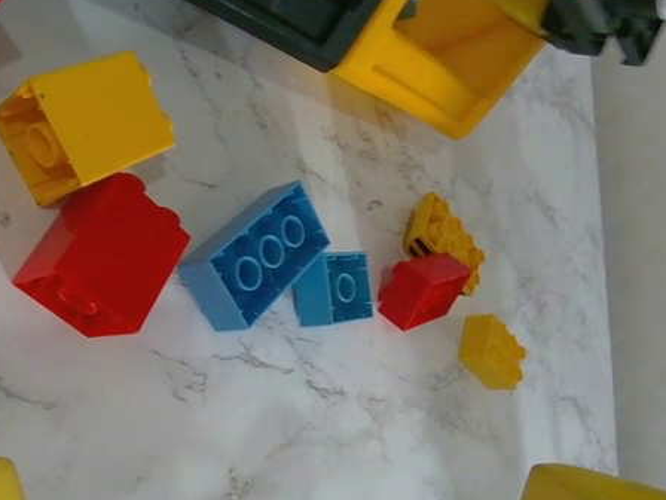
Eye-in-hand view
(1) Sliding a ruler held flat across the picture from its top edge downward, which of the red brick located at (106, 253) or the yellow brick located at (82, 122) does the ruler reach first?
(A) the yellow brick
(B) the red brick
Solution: A
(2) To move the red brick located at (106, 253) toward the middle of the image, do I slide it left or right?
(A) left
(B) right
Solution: B
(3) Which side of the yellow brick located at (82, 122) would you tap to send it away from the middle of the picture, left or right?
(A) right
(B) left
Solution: A
